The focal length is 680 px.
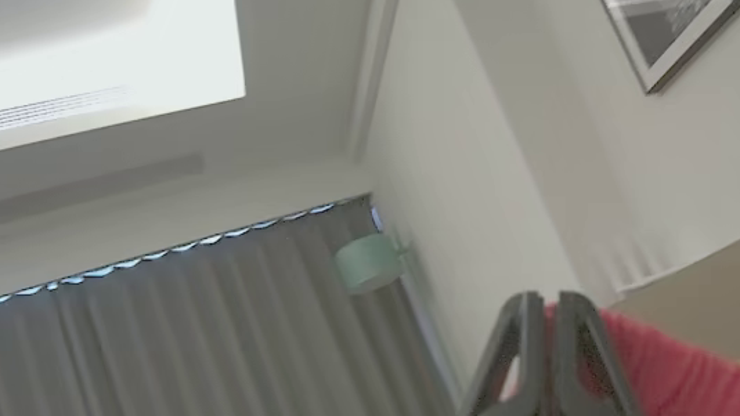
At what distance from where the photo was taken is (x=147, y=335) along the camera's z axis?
3558mm

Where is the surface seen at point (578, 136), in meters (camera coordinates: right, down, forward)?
(0.620, -0.221, 1.977)

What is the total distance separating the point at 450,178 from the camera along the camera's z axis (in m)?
2.585

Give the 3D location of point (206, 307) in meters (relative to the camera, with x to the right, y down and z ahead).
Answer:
(-0.783, 0.503, 3.634)

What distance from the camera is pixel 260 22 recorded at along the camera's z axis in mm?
2735

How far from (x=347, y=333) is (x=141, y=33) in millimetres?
1718

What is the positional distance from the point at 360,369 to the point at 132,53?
179.1 cm

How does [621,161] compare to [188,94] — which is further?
[188,94]

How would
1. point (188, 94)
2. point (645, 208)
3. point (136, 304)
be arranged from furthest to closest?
point (136, 304) > point (188, 94) > point (645, 208)

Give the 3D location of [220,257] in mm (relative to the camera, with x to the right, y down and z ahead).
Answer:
(-733, 263, 3740)

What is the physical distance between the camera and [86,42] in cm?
269.5

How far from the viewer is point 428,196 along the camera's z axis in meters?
2.934

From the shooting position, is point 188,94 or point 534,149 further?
point 188,94

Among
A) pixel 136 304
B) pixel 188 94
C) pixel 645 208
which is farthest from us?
pixel 136 304

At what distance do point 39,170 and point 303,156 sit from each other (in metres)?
1.180

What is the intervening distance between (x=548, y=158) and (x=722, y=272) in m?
0.770

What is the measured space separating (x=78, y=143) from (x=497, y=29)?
1895 millimetres

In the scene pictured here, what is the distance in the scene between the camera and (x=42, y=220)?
3.662 meters

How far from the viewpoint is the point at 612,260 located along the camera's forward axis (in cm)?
179.7

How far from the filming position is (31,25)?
8.415 feet

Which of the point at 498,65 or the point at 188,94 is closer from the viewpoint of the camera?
the point at 498,65

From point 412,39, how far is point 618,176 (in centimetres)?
97.7

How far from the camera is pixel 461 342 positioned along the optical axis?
10.029ft
